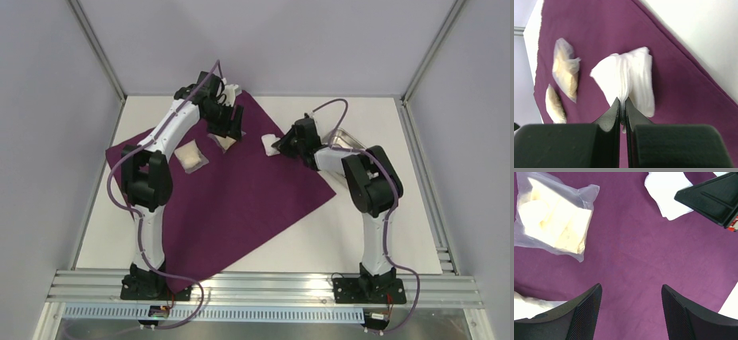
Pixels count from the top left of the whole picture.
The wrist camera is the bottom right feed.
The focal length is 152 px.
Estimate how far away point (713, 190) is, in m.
0.196
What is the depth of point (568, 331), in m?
0.072
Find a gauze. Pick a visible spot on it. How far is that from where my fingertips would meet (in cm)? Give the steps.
Where the fingertips would meet: at (631, 287), depth ≈ 14.9 cm
Gauze: at (666, 191), depth ≈ 23.0 cm
Forward = object depth - fingertip depth = 23.0 - 14.9 = 8.1 cm
Right of the fingertips ≈ 5.4 cm
Down from the fingertips ≈ -13.5 cm
Total distance = √(forward² + right² + down²) = √(8.1² + 5.4² + (-13.5)²) = 16.6 cm
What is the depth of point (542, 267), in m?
0.225
